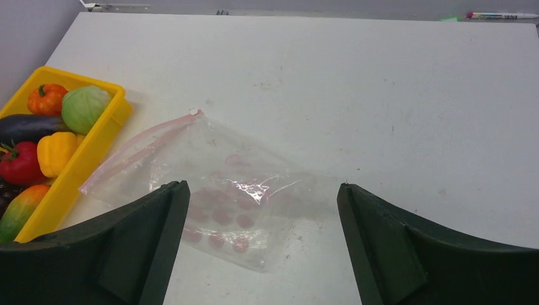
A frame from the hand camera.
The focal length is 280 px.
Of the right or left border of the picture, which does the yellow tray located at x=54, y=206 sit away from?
right
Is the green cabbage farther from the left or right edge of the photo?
right
